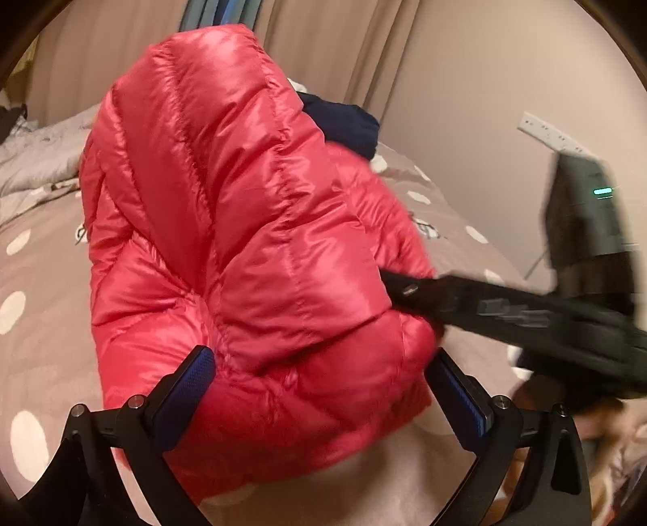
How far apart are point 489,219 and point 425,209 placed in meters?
0.563

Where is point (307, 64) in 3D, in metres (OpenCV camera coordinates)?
(-0.069, -1.032, 0.880)

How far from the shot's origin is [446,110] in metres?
0.880

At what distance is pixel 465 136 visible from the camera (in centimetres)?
84.2

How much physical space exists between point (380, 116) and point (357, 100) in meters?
0.181

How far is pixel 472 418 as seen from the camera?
0.207 feet

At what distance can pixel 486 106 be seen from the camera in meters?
0.690

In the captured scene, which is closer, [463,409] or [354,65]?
[463,409]

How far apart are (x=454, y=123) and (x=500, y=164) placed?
310 millimetres

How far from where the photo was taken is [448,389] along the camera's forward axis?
0.276 ft

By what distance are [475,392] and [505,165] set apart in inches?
40.98

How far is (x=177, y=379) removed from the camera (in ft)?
0.251

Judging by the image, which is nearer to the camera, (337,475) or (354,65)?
(337,475)

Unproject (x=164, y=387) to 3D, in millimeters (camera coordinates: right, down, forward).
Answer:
(-56, 39, 70)

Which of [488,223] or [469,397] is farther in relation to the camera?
[488,223]

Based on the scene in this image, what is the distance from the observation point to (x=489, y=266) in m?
0.392

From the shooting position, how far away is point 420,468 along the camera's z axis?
0.531ft
